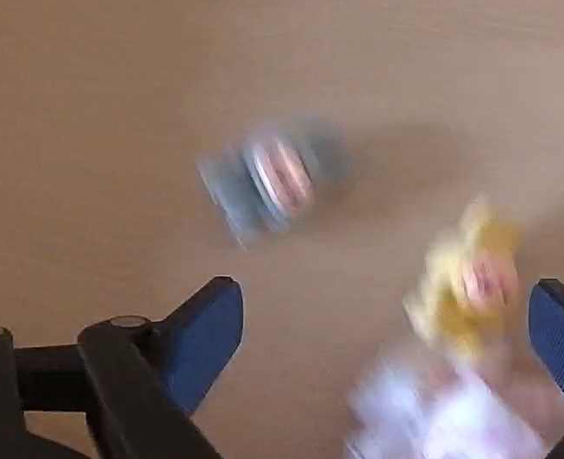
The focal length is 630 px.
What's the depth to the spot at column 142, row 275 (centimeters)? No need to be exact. approximately 25 cm
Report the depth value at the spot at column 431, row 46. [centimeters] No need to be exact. approximately 23 cm
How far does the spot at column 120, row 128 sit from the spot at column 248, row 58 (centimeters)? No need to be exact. approximately 6 cm
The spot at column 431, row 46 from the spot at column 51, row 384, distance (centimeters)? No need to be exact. approximately 19 cm
